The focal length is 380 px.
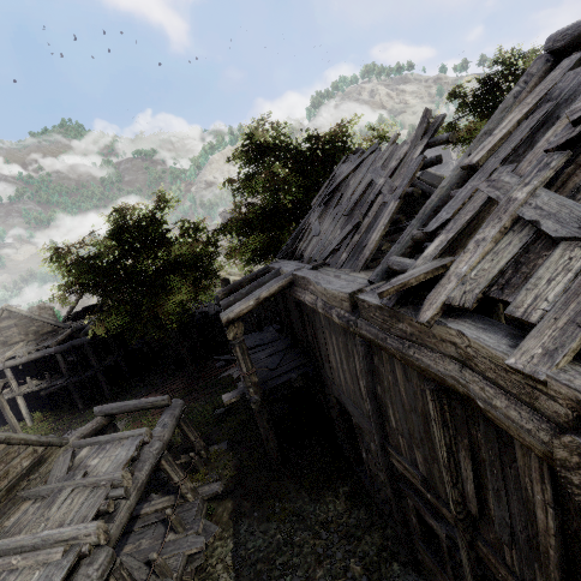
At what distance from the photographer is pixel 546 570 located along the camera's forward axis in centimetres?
327

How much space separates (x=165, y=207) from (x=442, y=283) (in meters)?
20.3

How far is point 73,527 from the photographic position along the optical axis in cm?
719

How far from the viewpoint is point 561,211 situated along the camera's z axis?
12.2ft

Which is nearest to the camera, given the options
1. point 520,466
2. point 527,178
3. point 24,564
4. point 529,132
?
point 520,466

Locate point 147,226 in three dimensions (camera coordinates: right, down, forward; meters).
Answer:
(-7.82, -3.45, 21.99)

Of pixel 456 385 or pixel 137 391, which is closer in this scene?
pixel 456 385

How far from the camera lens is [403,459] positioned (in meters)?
6.41

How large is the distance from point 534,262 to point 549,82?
4.15 meters

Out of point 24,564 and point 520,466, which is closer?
point 520,466

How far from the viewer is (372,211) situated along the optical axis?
10225 millimetres

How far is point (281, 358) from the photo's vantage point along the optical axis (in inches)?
529

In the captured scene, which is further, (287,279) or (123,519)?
(287,279)

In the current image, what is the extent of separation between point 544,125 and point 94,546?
33.6 feet

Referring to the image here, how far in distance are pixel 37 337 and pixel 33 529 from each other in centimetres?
2756

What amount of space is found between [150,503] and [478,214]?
1246 centimetres

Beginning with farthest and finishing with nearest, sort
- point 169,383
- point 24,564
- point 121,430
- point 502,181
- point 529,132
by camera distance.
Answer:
point 169,383, point 121,430, point 24,564, point 529,132, point 502,181

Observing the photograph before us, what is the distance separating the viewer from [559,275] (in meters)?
3.27

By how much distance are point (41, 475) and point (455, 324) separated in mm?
10614

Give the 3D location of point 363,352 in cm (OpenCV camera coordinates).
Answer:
(133, 113, 682)

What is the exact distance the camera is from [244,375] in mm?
11332

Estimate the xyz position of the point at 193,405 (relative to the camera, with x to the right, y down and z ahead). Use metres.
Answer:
(-5.01, 6.06, 20.06)

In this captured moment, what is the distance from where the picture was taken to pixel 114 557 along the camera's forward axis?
718cm
